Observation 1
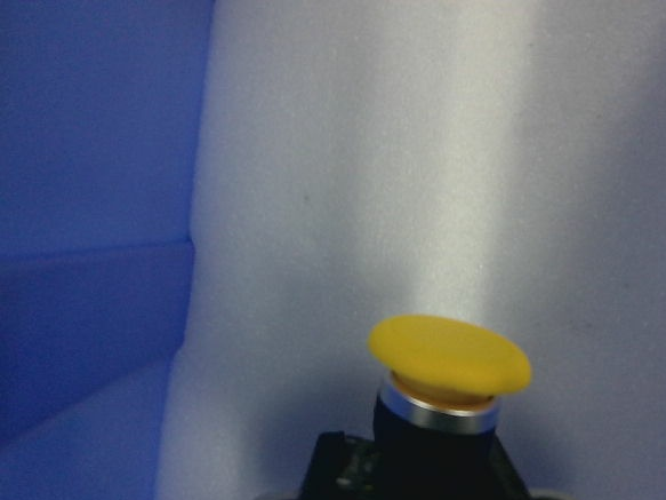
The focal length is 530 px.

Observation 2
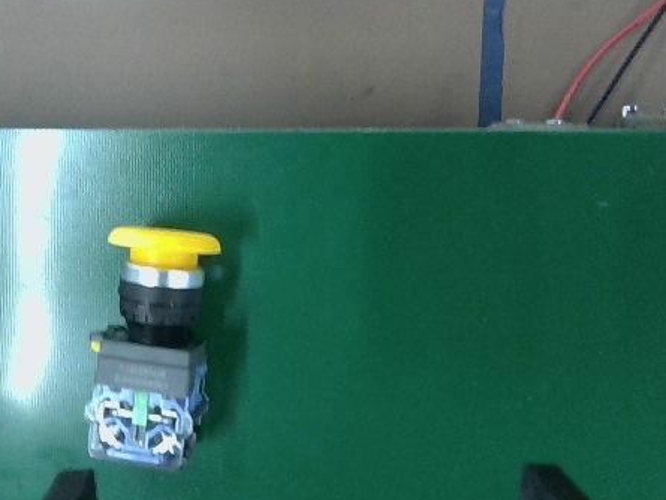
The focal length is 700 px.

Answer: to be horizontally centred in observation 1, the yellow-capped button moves left.
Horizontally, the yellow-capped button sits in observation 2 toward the left.
